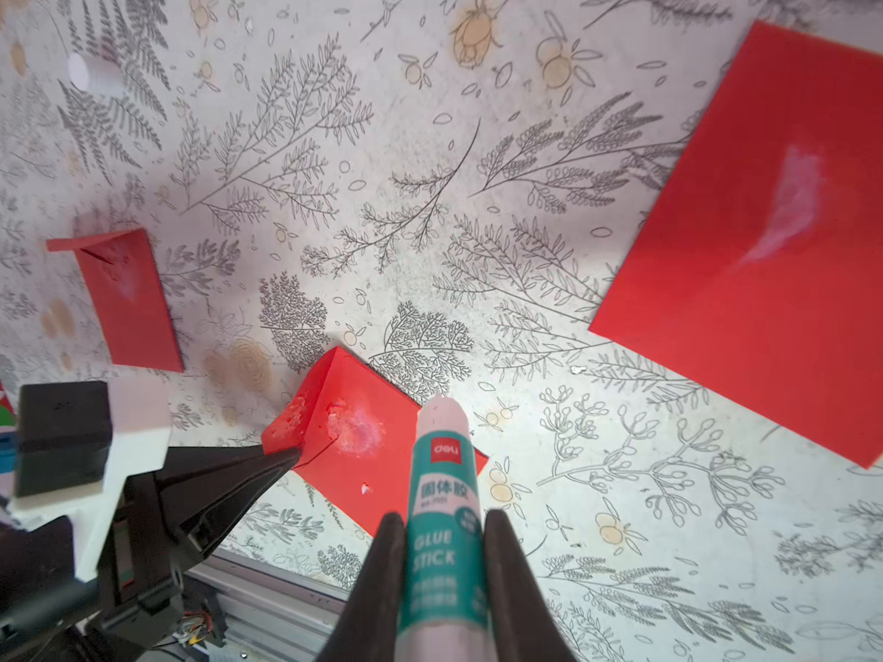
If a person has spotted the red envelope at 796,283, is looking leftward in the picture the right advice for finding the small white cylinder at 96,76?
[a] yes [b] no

a

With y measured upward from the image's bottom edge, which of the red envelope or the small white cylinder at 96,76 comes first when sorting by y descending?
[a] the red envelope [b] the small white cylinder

b

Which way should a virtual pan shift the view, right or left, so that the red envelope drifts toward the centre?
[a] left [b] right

b

